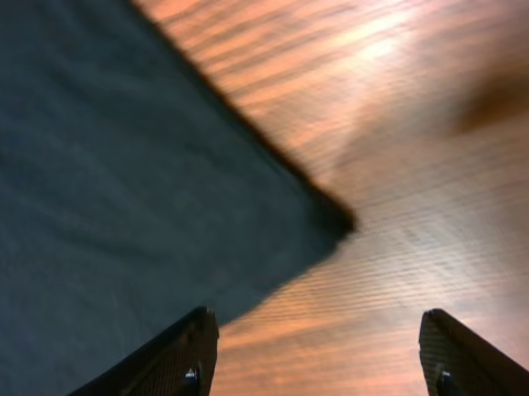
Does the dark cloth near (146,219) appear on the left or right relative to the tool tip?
left
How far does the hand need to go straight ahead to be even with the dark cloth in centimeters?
10.3
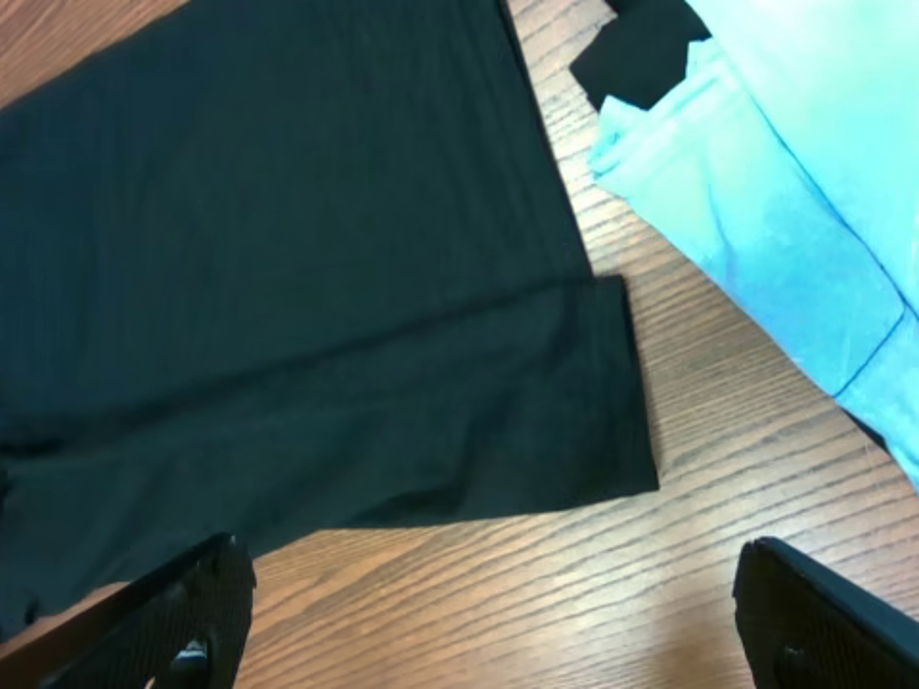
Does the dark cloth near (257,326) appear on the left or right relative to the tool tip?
left
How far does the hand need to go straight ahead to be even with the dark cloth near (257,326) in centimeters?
25.8
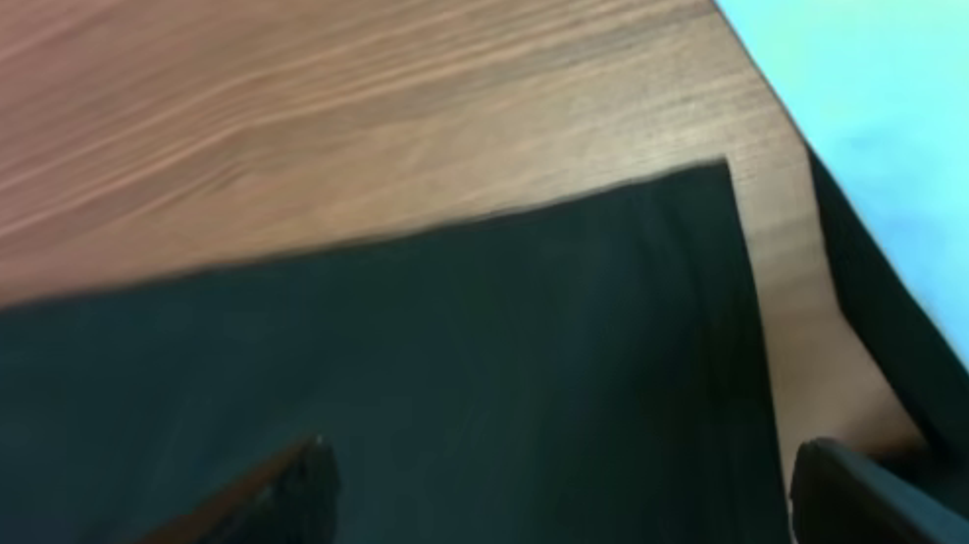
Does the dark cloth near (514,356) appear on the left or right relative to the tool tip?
left
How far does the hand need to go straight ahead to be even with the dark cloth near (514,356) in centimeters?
13.6
